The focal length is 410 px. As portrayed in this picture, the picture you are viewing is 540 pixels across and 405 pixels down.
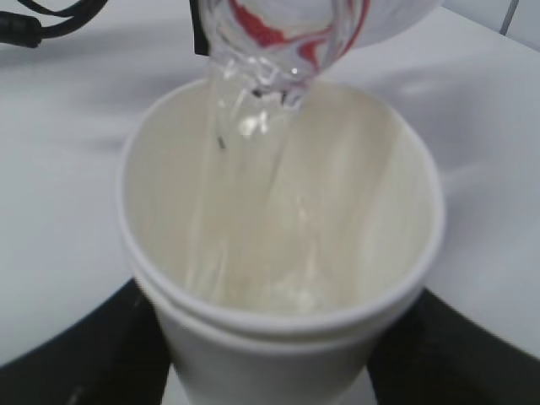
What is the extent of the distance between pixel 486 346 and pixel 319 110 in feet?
0.22

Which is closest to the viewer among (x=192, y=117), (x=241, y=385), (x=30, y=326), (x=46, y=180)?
(x=241, y=385)

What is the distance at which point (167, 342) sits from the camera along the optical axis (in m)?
0.10

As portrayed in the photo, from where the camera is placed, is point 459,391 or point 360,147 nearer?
point 459,391

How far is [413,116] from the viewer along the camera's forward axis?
0.31m

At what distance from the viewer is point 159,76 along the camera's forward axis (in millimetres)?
378

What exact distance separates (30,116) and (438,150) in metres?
0.31

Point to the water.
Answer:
(245, 169)

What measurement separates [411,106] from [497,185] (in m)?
0.10

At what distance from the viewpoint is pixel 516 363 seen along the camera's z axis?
0.216 ft

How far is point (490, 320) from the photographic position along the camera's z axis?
0.609 feet

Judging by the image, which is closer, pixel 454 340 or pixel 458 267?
pixel 454 340

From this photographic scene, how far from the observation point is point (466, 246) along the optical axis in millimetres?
218

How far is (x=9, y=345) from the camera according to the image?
18.4 centimetres

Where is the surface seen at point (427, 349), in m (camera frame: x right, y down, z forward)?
(0.027, 0.028, 0.072)

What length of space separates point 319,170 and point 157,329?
6.0cm

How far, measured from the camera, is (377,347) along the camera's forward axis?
3.90 inches

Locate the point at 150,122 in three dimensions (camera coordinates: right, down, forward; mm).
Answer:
(-28, -15, 95)
